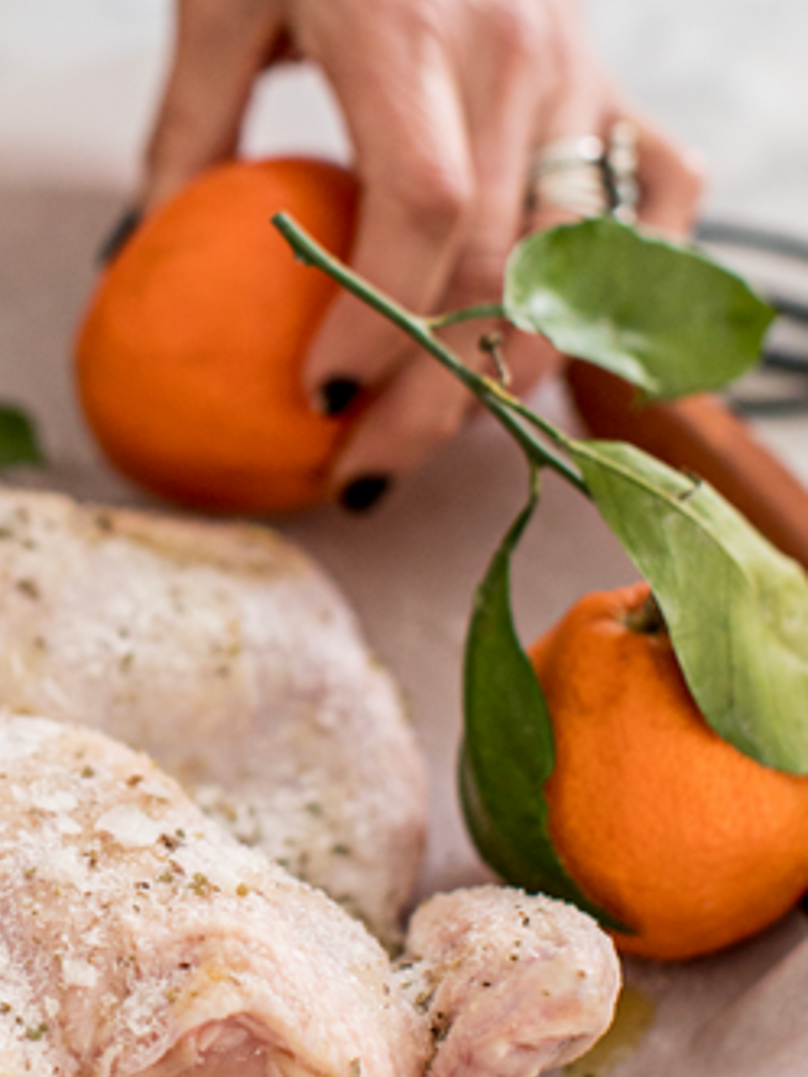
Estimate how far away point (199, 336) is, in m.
0.747
